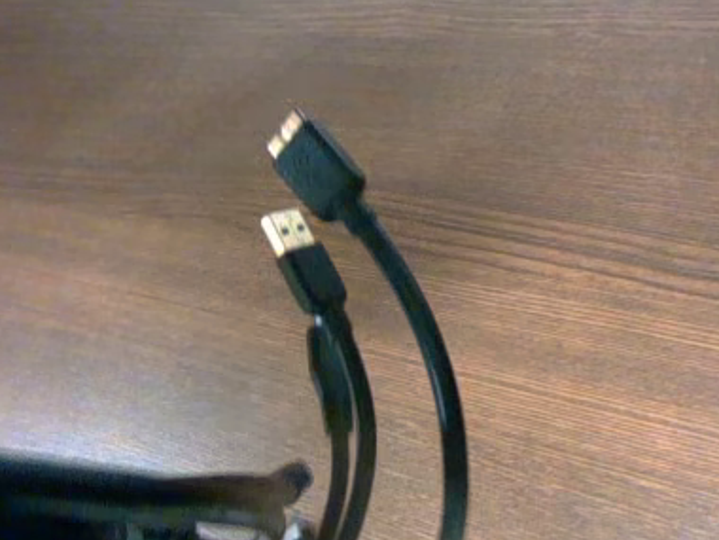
### Let me check the distance from the surface at (581, 516) to the surface at (598, 205).
0.176 meters.

### what is distance of the surface at (598, 205) to the camera
0.354 meters.

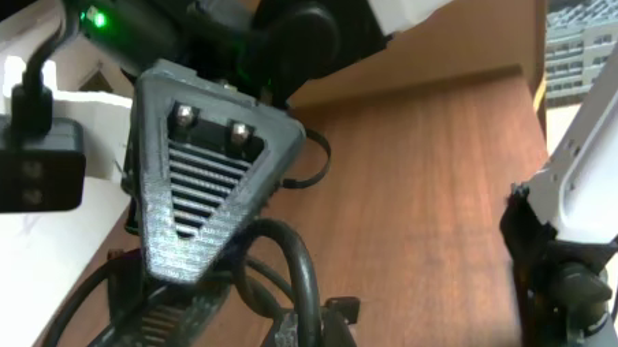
### Let me check the distance from the surface at (589, 71) to the surface at (387, 133).
1.669 meters.

### what is distance of the surface at (182, 82) to the camera
0.168 meters.

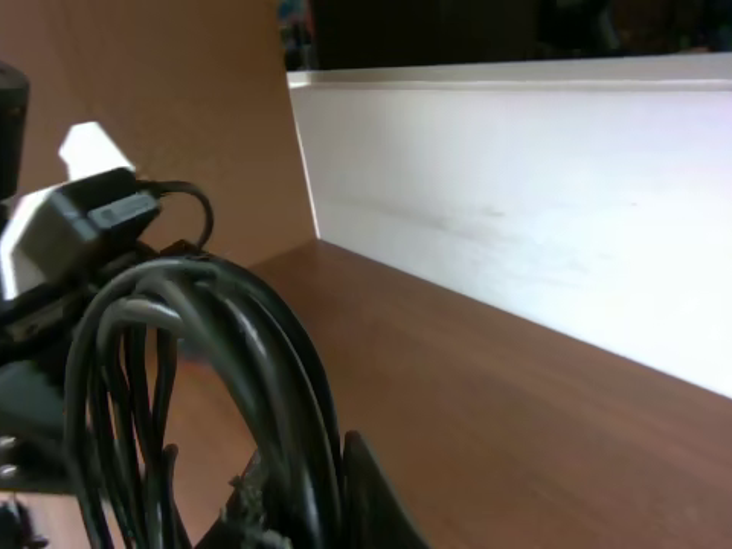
### Let me check the distance from the surface at (604, 154) to the surface at (377, 170).
0.437 meters.

### what is distance of the surface at (604, 154) to the camera
0.645 meters.

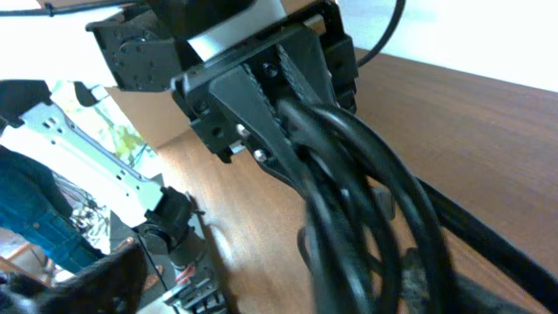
### Let me check the distance from the surface at (344, 51) to the surface at (317, 79).
0.045 meters.

### what is distance of the surface at (156, 30) to the camera
0.217 meters.

